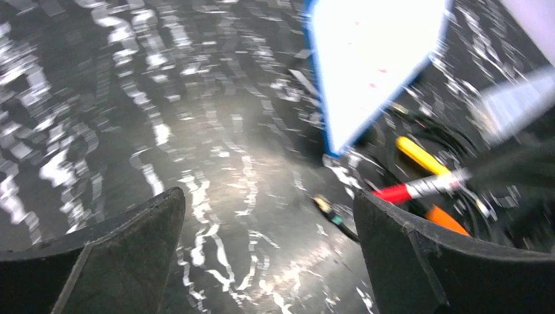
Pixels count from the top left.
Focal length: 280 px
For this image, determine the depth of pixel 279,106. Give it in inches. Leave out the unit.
16.2
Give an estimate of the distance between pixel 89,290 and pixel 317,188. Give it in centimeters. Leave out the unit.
33.5
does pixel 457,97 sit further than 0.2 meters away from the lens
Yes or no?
Yes
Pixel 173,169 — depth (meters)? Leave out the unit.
0.357
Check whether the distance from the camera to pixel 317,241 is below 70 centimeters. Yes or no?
Yes
